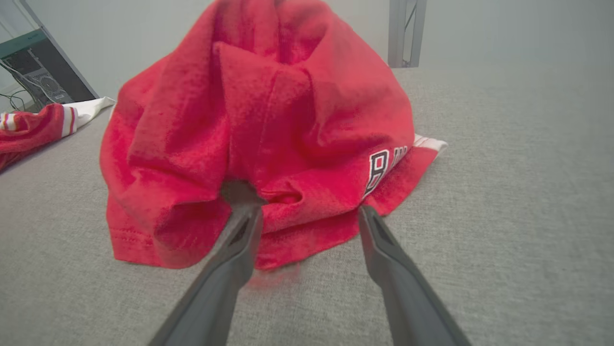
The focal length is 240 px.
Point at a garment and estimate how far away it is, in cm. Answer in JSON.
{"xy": [268, 110], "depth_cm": 9.9}
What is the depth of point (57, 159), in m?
0.268
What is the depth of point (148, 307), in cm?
11.9
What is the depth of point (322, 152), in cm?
11.5
